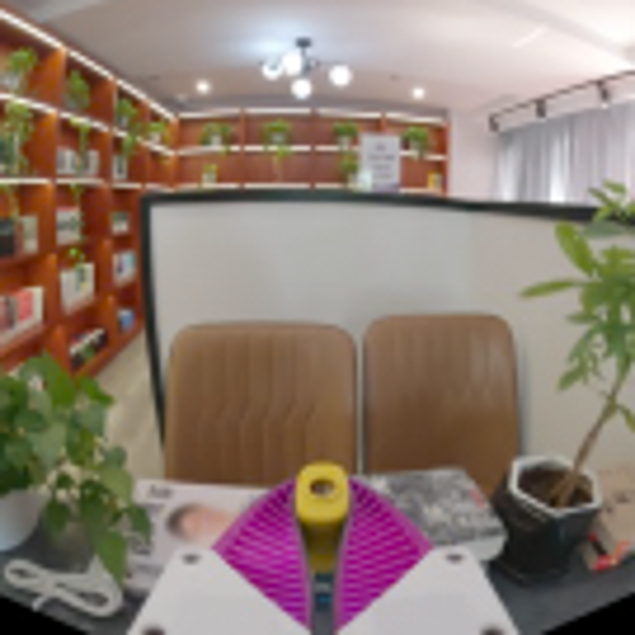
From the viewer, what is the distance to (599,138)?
2356mm

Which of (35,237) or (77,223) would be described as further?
(77,223)

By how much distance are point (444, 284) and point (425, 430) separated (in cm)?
64.0

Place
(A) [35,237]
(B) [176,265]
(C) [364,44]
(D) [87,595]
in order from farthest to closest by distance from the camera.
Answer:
(C) [364,44], (A) [35,237], (B) [176,265], (D) [87,595]

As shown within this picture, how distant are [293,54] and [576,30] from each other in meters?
1.751

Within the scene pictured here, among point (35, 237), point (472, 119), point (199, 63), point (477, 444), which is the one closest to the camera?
point (477, 444)

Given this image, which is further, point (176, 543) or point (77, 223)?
point (77, 223)

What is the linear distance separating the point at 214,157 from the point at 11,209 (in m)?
3.037

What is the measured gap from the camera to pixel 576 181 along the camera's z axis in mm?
2767

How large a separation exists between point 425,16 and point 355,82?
167.8 centimetres

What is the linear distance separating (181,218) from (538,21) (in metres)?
2.148

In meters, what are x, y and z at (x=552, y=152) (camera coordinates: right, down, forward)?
(2.121, -1.486, 3.050)

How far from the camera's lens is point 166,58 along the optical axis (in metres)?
2.549

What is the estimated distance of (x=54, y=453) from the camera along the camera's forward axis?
0.302 m

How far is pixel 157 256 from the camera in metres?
1.349

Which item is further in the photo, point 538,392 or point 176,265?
point 176,265

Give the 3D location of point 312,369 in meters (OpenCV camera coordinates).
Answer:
(-0.010, 0.108, 0.862)

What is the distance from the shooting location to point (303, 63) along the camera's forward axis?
222.3cm

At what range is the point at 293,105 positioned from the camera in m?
4.228

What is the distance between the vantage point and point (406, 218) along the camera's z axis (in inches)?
53.57

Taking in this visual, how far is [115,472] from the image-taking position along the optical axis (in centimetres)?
38.0

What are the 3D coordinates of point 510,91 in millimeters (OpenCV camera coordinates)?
(1764, -2065, 3040)

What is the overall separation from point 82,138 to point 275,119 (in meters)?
2.548
